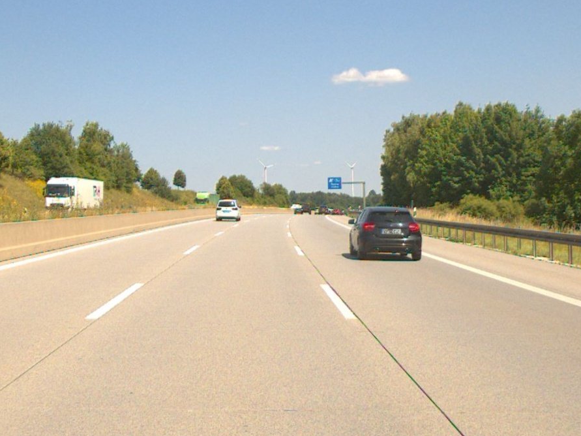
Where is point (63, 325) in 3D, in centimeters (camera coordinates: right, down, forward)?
(-280, 126, 1295)

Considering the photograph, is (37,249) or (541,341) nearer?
(541,341)

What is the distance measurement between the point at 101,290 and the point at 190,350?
733cm

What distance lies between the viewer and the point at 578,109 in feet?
173

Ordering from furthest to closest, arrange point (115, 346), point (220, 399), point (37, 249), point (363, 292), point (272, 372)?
1. point (37, 249)
2. point (363, 292)
3. point (115, 346)
4. point (272, 372)
5. point (220, 399)

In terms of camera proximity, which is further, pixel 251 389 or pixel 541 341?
pixel 541 341

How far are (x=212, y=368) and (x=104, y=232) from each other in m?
33.8

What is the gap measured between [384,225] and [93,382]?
63.2ft

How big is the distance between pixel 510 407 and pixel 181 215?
69.9m

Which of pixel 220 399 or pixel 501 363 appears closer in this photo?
pixel 220 399

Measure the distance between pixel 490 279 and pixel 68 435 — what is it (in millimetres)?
16083

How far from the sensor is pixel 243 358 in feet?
34.0

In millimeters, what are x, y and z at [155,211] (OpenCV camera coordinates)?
(-8013, -383, 62312)

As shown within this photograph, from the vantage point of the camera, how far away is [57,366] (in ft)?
32.3

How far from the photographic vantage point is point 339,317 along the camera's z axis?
1426 cm

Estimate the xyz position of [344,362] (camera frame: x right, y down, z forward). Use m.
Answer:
(0.52, 1.33, 10.21)

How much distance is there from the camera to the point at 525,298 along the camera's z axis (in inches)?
689

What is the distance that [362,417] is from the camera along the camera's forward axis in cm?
761

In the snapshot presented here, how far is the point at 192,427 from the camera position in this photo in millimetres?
7219

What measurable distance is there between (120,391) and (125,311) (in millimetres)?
6277

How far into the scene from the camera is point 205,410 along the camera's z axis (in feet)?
25.2

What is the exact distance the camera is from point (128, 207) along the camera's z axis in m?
54.4

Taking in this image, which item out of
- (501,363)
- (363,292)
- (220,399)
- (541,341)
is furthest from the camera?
(363,292)
